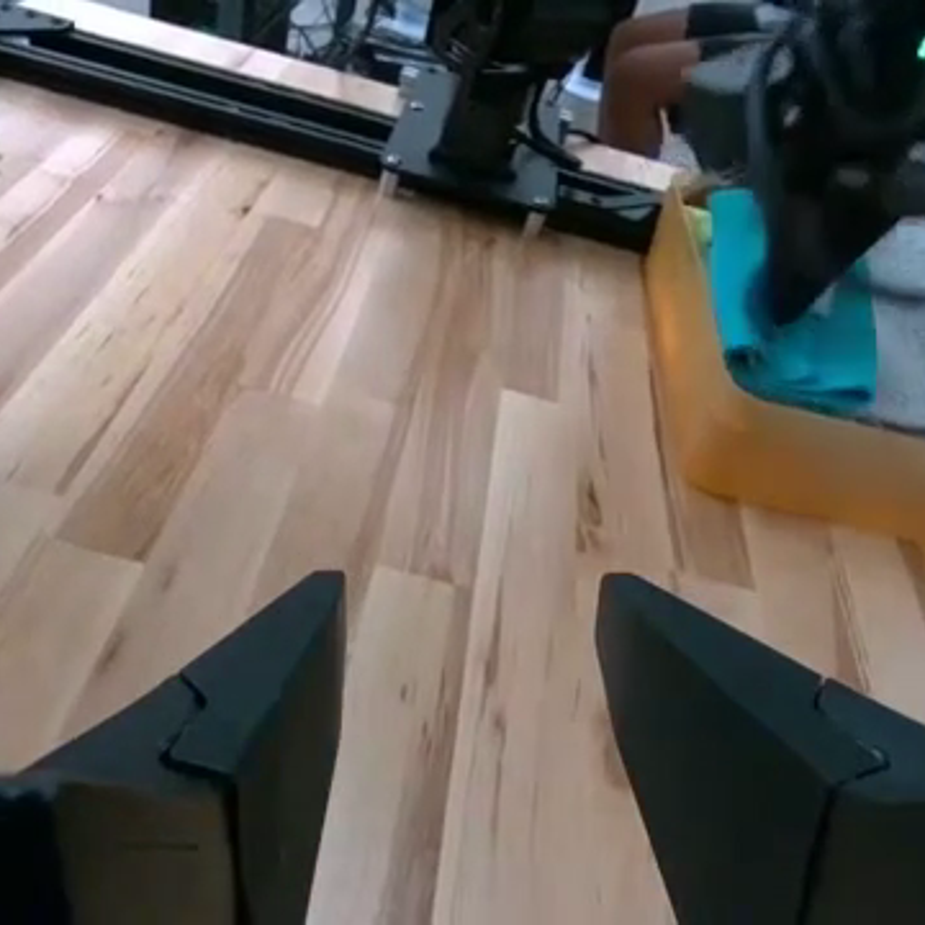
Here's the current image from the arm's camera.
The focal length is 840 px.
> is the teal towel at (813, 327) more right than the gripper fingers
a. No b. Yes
b
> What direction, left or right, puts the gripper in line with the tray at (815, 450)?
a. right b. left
a
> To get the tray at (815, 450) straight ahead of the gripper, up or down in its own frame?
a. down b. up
a
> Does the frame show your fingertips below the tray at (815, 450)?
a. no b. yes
b
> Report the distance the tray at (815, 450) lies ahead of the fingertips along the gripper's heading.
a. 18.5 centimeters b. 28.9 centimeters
b
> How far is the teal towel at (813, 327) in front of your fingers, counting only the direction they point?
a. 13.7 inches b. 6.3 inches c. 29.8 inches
a
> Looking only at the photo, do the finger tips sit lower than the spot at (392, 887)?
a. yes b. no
b
